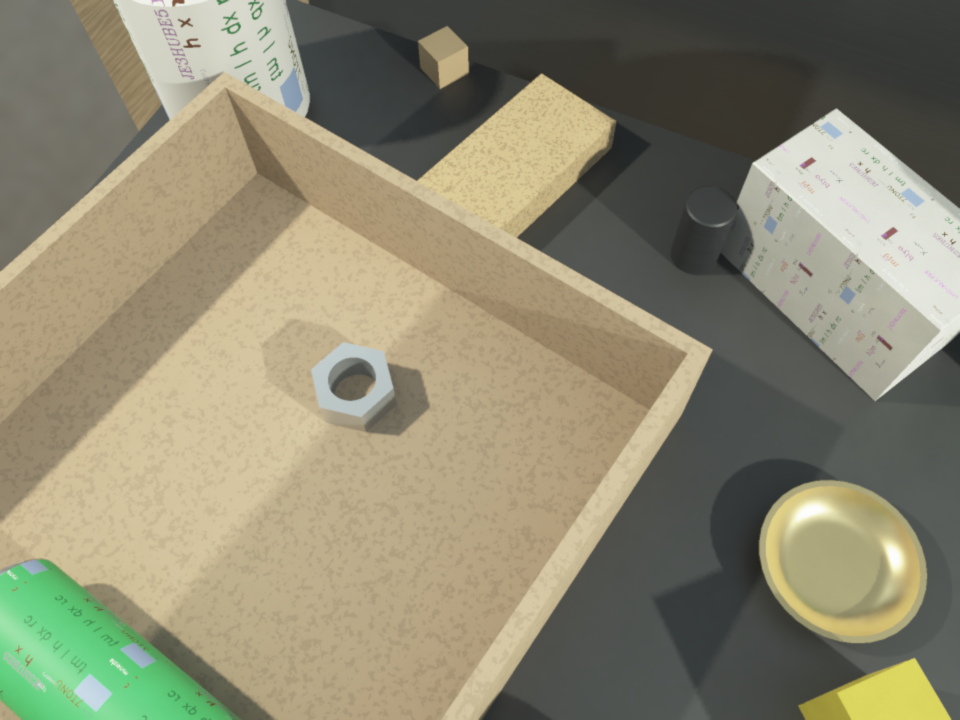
Width across the block @ (443, 57), please. In centimeters, please. Format: JSON
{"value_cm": 3.3}
As seen in the photo, which lies farther from the camera: the block @ (443, 57) or the box @ (851, 250)? Format: JSON
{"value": "block"}
